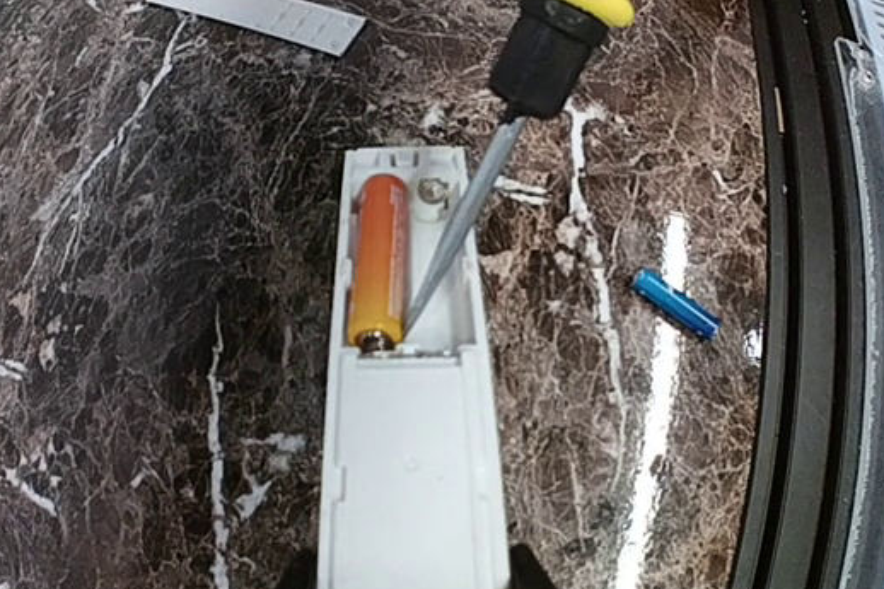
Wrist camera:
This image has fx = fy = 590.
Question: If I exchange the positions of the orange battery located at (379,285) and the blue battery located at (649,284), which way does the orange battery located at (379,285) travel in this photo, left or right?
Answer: right

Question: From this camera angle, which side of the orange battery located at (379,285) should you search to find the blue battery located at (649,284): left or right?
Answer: right

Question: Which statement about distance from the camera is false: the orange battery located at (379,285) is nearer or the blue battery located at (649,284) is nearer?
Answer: the blue battery is nearer

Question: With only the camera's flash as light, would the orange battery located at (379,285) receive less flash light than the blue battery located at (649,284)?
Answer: no

